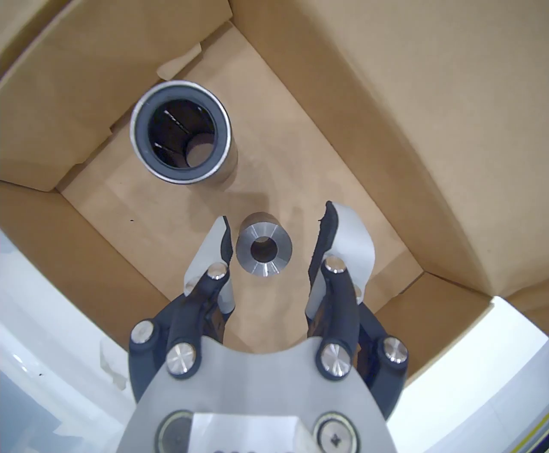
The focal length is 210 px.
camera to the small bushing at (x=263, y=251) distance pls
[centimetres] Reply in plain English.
Somewhere near 13.7 centimetres.
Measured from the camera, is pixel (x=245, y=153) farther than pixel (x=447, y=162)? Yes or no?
Yes
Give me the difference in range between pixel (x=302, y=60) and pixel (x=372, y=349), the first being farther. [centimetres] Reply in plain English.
5.7 centimetres more distance.
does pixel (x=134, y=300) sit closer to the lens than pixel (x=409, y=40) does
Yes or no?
No
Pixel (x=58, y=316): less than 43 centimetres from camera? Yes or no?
Yes
